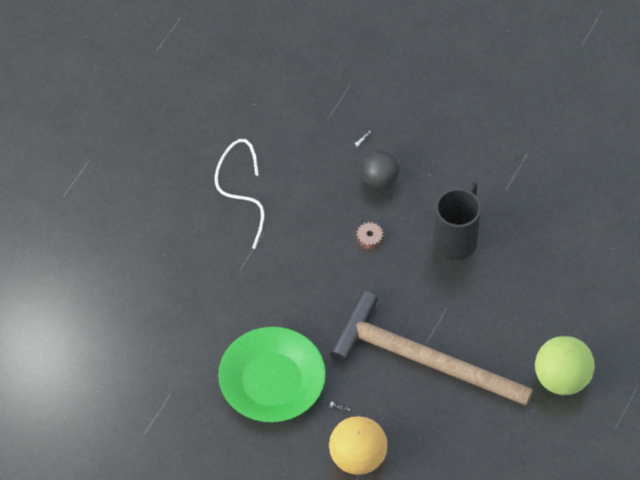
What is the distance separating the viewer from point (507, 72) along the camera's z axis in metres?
3.434

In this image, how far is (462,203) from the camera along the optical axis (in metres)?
3.238

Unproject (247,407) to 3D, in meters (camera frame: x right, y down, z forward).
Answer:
(-0.103, 0.238, 3.123)

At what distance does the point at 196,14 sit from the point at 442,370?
2.444 ft

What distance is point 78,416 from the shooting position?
10.281 feet

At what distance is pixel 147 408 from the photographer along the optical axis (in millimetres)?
3139

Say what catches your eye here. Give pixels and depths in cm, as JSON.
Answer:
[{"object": "mug", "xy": [457, 223], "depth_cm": 328.8}]

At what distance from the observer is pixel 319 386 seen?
3.133 meters

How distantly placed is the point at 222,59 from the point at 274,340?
51.5 centimetres

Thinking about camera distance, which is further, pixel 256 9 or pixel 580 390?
pixel 256 9

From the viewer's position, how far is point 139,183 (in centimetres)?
333.4

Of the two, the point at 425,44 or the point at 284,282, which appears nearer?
the point at 284,282

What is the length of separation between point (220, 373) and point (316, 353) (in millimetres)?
141

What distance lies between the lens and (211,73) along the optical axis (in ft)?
11.277

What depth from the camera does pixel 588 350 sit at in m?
3.111

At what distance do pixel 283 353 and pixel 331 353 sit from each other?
0.232 feet

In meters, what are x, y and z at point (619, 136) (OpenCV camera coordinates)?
(0.459, -0.159, 3.371)
